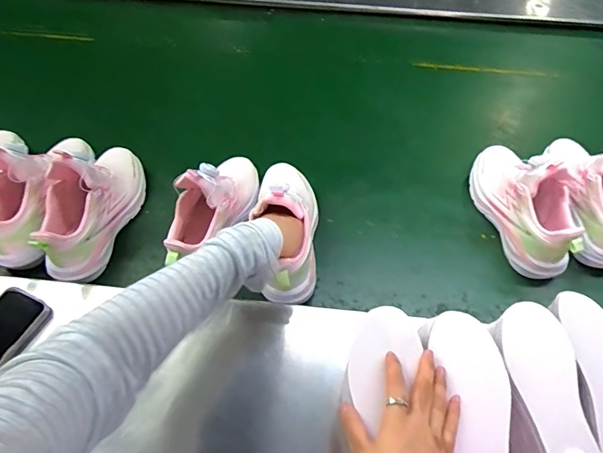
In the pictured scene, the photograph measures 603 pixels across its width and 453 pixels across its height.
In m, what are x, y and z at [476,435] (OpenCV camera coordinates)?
(0.171, 0.204, 0.418)

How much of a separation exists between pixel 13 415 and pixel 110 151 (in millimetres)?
539

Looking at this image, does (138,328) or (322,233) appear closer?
(138,328)

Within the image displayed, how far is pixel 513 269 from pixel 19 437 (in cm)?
64.6

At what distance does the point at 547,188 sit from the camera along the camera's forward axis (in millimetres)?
653

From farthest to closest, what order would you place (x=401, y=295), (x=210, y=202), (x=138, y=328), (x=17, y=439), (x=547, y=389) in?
(x=401, y=295) → (x=210, y=202) → (x=547, y=389) → (x=138, y=328) → (x=17, y=439)

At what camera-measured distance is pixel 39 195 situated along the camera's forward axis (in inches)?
24.57

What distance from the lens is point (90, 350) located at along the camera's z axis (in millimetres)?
357

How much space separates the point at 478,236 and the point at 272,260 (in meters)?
0.373

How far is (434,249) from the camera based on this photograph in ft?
2.267

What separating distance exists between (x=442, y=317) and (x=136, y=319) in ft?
1.076

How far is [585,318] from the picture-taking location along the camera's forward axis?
0.513 meters

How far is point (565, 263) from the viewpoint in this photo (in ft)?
2.081

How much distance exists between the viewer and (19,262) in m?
0.651

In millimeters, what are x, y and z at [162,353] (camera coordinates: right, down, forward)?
(-138, 126, 424)

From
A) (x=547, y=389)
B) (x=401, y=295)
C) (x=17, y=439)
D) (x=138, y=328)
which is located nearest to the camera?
(x=17, y=439)

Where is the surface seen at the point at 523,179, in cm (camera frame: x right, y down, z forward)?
(33.6, -7.1, 64.9)

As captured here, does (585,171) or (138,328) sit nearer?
(138,328)

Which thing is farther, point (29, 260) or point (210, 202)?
point (29, 260)

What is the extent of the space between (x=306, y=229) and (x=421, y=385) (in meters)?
0.261

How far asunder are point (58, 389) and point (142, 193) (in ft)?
1.521

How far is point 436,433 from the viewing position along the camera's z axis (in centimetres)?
39.4

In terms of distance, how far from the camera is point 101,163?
723mm
